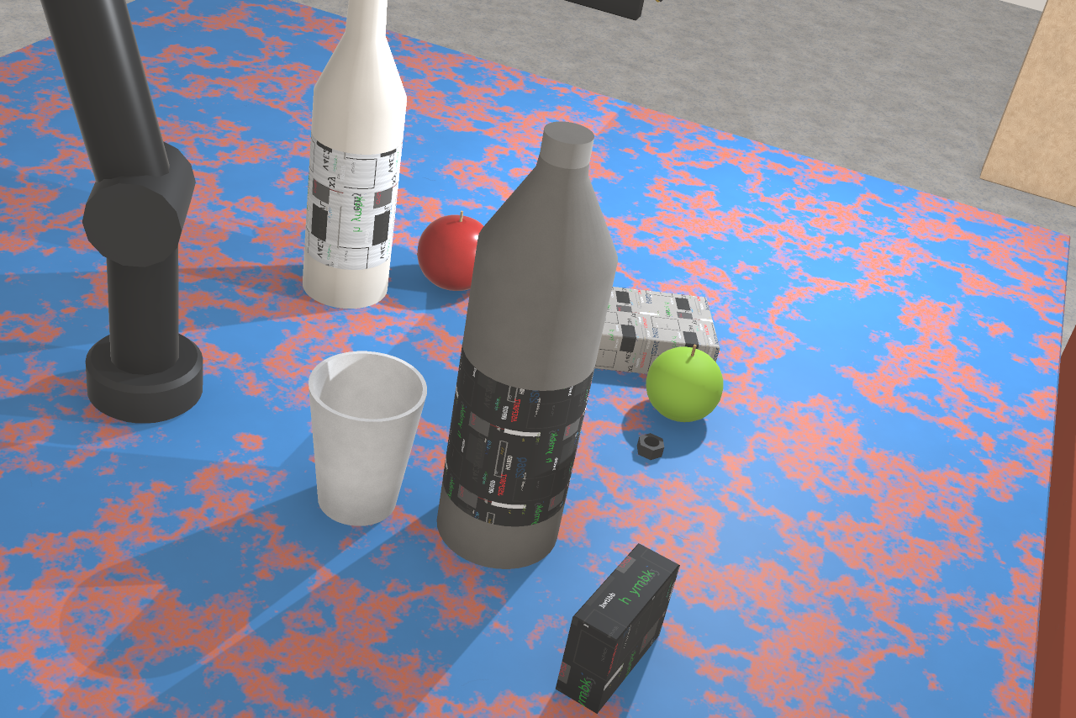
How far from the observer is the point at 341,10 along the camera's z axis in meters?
3.778

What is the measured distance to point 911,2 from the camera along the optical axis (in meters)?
4.720

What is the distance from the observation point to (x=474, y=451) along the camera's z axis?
841 millimetres

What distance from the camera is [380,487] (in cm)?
88.2

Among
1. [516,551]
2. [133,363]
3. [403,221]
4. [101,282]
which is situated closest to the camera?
[516,551]

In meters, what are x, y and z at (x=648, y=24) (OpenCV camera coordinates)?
(0.353, -1.066, 4.087)

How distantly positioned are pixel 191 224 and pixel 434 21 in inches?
108.87

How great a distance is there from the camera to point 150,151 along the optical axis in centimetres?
85.6

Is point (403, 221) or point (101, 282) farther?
point (403, 221)

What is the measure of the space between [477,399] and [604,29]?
335.3cm

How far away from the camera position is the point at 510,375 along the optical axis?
797mm

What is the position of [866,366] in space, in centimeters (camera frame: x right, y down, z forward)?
(30.2, 0.7, 117.9)

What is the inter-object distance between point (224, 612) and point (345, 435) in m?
0.136

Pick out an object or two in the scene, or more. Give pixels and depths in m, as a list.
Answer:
- bottle (527, 359): 0.789 m
- cup (361, 446): 0.849 m

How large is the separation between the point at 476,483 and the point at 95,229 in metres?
0.309

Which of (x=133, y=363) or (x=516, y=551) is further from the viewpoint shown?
(x=133, y=363)

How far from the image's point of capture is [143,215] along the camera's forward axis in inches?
33.90

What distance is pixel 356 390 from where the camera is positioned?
2.981 ft
